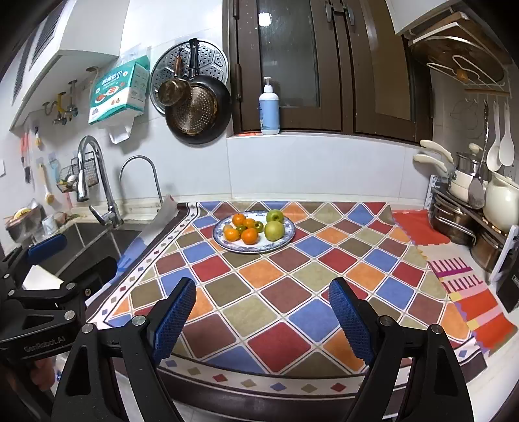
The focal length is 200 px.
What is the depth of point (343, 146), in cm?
54.1
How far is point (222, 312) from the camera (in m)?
0.31
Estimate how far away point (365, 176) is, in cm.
57.4
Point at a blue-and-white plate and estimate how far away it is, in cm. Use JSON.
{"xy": [263, 245], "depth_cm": 47.0}
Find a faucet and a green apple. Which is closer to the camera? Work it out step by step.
Faucet: pixel (112, 217), depth ≈ 62.7 cm
Green apple: pixel (274, 230), depth ≈ 47.8 cm
Comparison: 47.8 < 62.7
Closer to the camera: green apple
